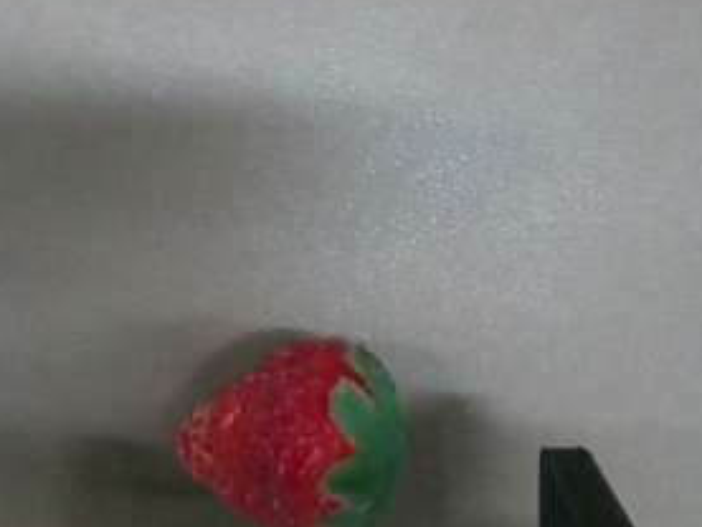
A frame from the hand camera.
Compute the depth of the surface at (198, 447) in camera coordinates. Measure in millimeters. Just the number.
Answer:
166
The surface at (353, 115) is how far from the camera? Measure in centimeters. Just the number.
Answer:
17.9
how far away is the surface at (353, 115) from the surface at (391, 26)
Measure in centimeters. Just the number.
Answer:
1.8
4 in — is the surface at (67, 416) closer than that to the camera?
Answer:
No.
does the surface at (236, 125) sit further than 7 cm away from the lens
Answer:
Yes.
